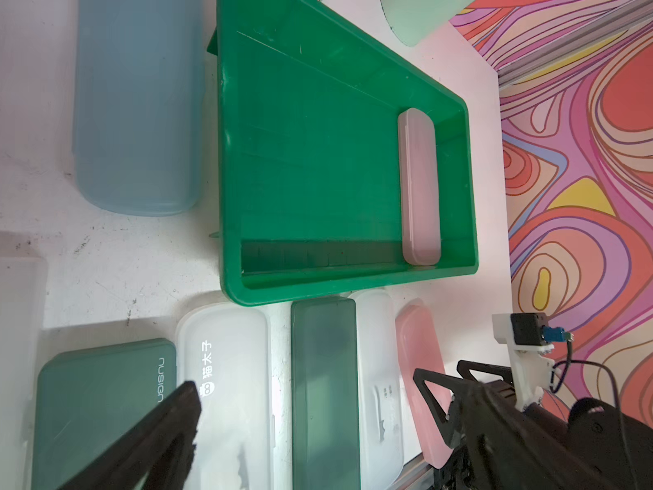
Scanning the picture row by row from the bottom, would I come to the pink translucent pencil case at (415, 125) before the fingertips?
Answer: no
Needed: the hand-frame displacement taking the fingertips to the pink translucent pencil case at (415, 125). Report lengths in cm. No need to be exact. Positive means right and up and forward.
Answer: [13, 5, 37]
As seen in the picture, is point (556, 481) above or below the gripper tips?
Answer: below
